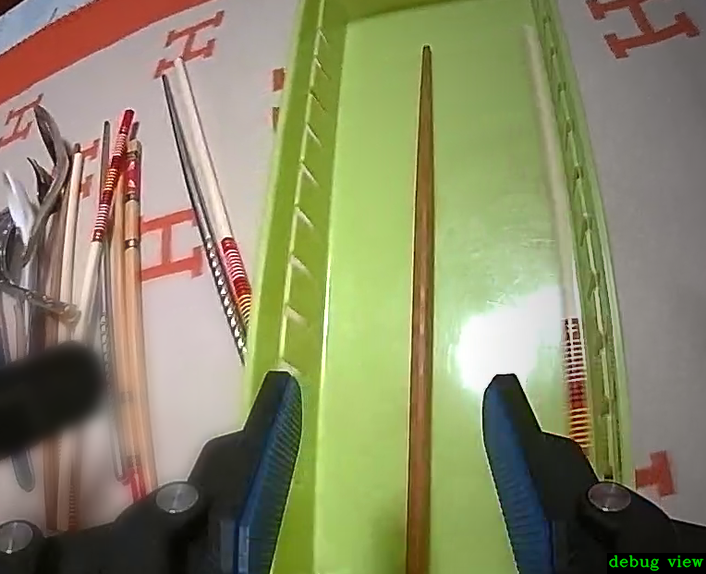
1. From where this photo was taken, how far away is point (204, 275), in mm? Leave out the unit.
261
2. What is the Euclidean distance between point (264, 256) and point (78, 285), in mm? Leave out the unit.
158
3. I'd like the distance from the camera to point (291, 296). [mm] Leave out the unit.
208
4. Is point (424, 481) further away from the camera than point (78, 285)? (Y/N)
N
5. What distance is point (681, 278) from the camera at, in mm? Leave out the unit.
185
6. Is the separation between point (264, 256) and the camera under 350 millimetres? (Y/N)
Y
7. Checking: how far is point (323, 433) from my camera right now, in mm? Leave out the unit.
213
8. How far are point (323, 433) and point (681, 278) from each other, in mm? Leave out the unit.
148
